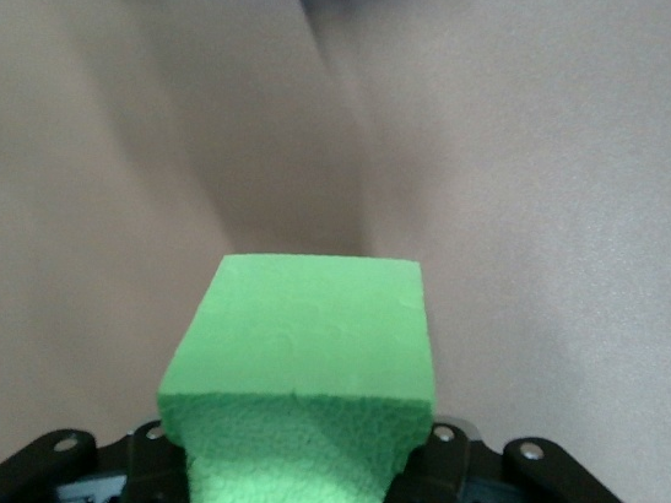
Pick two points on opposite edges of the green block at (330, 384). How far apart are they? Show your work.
Actual size ≈ 5.8 cm
Opposite edges: (161, 384), (433, 384)
Apparent size = 433 - 161 = 272 px
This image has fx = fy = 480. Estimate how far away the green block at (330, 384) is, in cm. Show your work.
Distance = focal length · actual size / apparent size = 480 · 5.8 / 272 = 10.2 cm
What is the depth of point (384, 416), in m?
0.100
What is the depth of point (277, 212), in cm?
21.8
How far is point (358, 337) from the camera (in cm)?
11.5
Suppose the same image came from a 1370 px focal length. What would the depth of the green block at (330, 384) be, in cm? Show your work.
Distance = focal length · actual size / apparent size = 1370 · 5.8 / 272 = 29.2 cm
